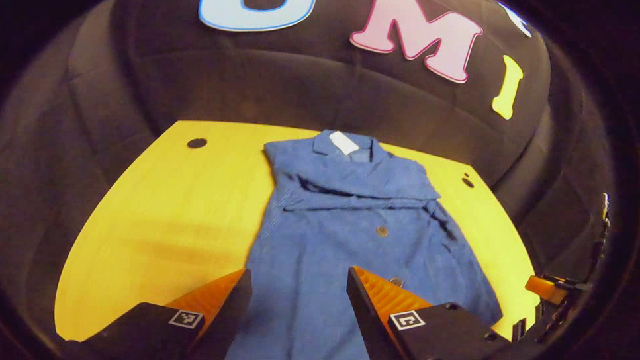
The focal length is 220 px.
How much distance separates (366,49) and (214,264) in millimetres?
627

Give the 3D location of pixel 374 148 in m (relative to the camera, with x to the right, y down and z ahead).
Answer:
(0.148, -0.097, 0.553)

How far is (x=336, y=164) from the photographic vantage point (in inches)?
18.51

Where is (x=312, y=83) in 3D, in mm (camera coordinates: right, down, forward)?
(-15, -302, 529)

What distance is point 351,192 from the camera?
411mm

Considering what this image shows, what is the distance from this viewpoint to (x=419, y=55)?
44.3cm

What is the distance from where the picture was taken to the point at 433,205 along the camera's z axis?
43.3 cm

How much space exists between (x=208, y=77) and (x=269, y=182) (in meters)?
0.388

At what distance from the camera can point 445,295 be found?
0.276 meters

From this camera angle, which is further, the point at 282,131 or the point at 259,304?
the point at 282,131

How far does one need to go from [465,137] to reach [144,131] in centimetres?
116.9

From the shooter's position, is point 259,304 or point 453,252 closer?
point 259,304

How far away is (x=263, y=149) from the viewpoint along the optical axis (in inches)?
20.38

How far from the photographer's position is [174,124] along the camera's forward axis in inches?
21.71

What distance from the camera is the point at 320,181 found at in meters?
0.414

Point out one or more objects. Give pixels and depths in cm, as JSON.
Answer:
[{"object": "yellow wooden table", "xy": [167, 220], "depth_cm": 29.4}, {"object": "blue buttoned garment", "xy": [352, 247], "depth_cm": 32.7}]

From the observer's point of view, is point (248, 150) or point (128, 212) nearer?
point (128, 212)

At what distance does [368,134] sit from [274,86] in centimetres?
34.2
